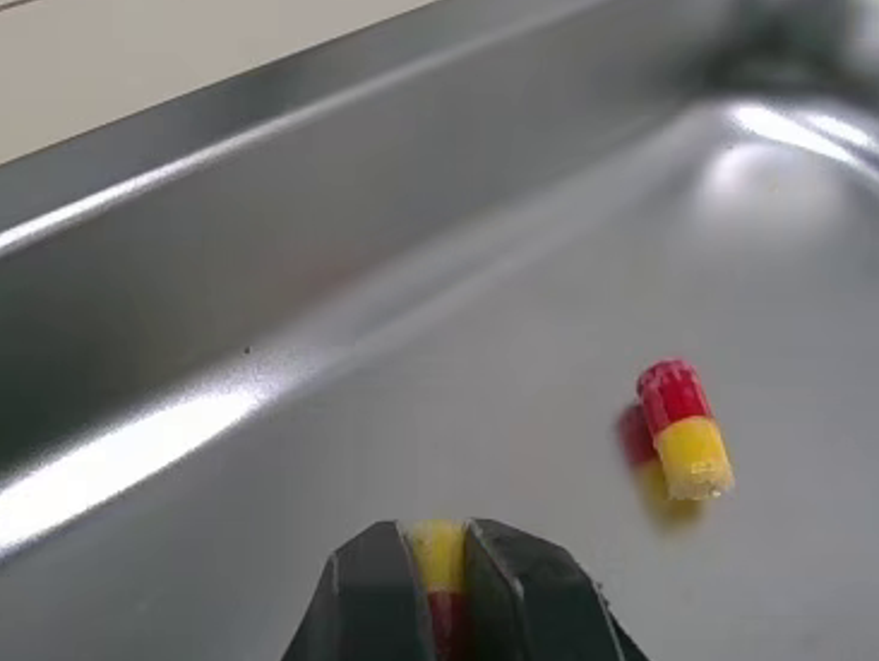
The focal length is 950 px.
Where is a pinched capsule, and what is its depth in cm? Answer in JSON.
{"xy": [688, 443], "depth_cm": 11.3}
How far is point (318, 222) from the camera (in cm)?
11.7
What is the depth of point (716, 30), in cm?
15.0
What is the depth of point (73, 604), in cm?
9.9
